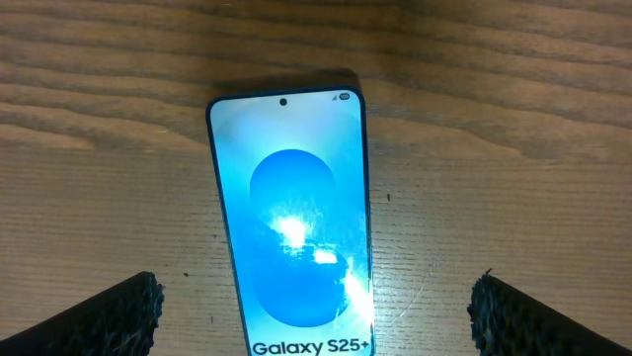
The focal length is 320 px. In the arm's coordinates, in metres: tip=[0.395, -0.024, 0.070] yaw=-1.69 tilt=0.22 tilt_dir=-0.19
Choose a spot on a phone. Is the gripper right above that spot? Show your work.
Phone: at (291, 222)
Where the gripper would land: (314, 211)
Offset right in the image ≈ -0.012 m
Offset up in the image ≈ -0.008 m
Image right, in the arm's axes = (cos(yaw), sin(yaw)) = (cos(-1.69), sin(-1.69)) = (-0.119, -0.993)
Image up, in the arm's axes = (-sin(yaw), cos(yaw)) = (0.993, -0.119)
Move = offset right × image right + offset up × image up = -0.012 × (-0.119, -0.993) + (-0.008) × (0.993, -0.119) = (-0.007, 0.013) m
Goal = tip + move = (0.395, -0.024) + (-0.007, 0.013) = (0.388, -0.011) m
Distance to move = √((-0.007)² + 0.013²) = 0.015 m
Lined up (within 0.02 m)? 0.015 < 0.02, so yes
